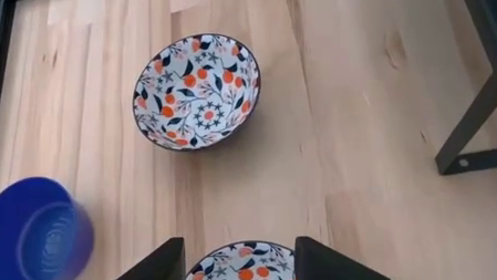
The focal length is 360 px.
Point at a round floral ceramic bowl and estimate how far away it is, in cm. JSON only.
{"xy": [198, 85], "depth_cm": 36.6}
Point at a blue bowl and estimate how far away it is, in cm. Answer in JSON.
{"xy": [33, 241], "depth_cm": 38.6}
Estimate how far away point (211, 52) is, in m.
0.34
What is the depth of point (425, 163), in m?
0.29
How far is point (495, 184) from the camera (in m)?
0.28
